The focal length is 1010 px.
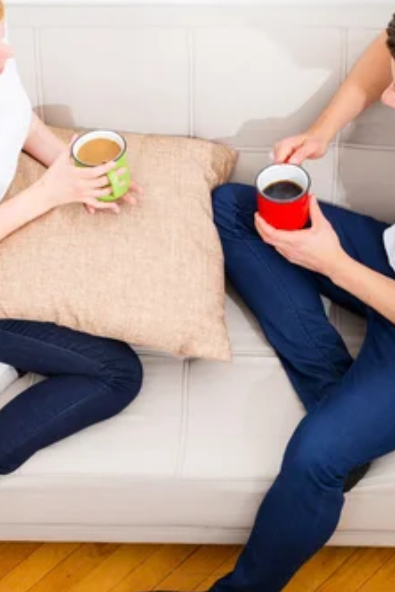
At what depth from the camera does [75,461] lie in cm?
173

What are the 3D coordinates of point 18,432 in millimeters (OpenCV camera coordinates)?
(-301, 230, 1681)

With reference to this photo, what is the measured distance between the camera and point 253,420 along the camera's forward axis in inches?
68.9

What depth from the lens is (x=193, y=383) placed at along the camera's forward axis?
1804mm

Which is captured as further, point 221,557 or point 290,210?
point 221,557

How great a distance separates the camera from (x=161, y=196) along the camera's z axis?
1.80 m

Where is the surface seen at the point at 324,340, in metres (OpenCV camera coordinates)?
(0.23, 0.08, 1.81)

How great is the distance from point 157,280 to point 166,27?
50 centimetres

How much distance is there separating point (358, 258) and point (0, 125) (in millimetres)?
693

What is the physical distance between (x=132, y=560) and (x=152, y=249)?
2.29 feet

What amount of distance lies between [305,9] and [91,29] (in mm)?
396

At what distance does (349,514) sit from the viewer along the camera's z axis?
69.7 inches

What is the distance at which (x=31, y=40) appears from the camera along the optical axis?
6.24 feet

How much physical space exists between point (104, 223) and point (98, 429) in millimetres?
359

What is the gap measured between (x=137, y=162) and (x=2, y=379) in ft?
1.51

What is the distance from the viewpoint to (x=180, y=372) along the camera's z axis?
183cm

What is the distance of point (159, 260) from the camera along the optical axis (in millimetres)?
1721

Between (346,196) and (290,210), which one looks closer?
(290,210)

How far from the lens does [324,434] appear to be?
5.40 feet

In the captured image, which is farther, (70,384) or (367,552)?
(367,552)

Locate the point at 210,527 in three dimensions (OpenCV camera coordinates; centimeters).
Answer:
(2, 43, 185)
